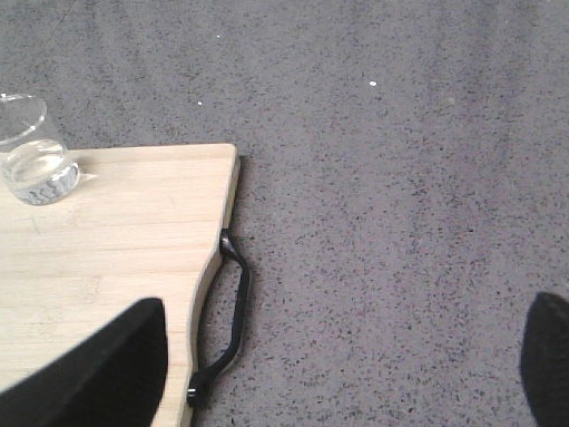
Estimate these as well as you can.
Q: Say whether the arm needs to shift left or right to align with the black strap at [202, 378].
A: Left for the black strap at [202, 378].
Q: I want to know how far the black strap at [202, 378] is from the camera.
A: It's roughly 28.9 centimetres from the lens.
